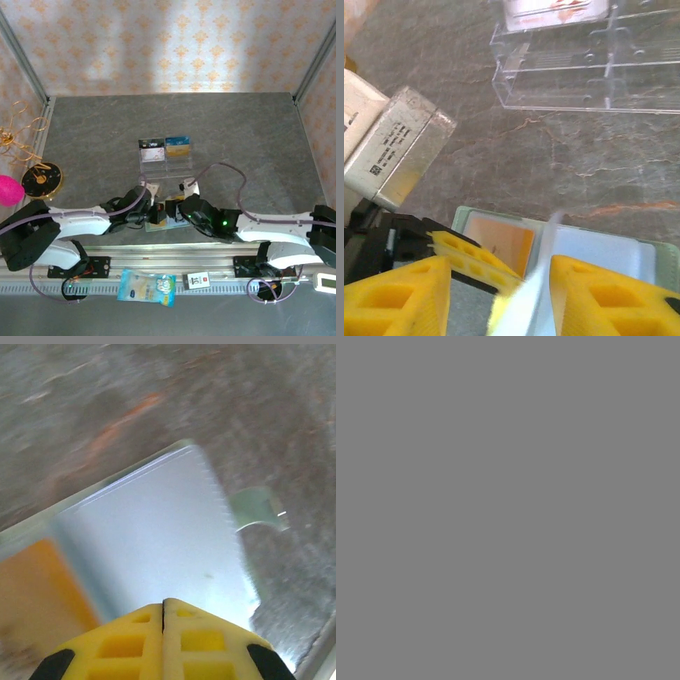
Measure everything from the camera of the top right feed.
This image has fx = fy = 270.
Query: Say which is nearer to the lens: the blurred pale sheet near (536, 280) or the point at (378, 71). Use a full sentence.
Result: In the comparison between the blurred pale sheet near (536, 280) and the point at (378, 71), the closer to the camera is the blurred pale sheet near (536, 280).
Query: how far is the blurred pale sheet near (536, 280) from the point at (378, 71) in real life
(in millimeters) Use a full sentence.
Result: Measured in 3D, the distance from the point at (378, 71) to the blurred pale sheet near (536, 280) is 390 mm.
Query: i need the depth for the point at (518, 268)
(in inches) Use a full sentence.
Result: The distance between the lens and the point at (518, 268) is 7.4 in.
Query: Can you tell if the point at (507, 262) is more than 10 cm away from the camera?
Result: Yes.
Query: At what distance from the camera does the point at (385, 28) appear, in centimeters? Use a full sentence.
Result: The point at (385, 28) appears at a camera distance of 46.9 cm.
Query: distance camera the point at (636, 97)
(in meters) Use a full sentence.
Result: Relative to the camera, the point at (636, 97) sits at a depth of 0.218 m.
